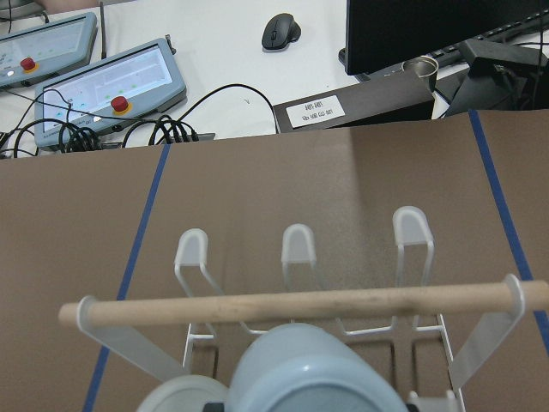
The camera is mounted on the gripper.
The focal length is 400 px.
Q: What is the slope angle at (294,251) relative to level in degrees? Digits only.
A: 15
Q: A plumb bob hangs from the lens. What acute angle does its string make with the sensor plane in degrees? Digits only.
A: 52
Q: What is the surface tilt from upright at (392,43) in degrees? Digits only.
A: 4
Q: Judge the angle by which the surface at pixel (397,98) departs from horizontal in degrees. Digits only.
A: 0
